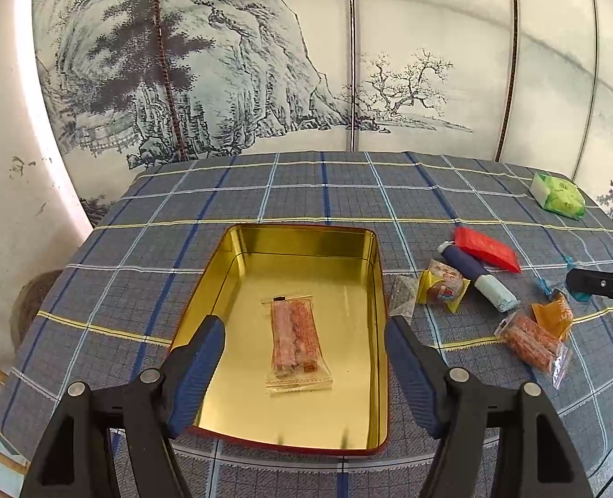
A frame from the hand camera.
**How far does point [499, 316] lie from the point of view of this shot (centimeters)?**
I'd estimate 26.0 cm.

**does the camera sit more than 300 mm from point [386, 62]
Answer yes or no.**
yes

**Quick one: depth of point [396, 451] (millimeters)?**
Maybe 172 mm.

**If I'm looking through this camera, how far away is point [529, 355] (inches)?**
7.9 in.

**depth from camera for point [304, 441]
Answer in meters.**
I'd say 0.186 m.

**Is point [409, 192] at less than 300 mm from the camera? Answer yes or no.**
no

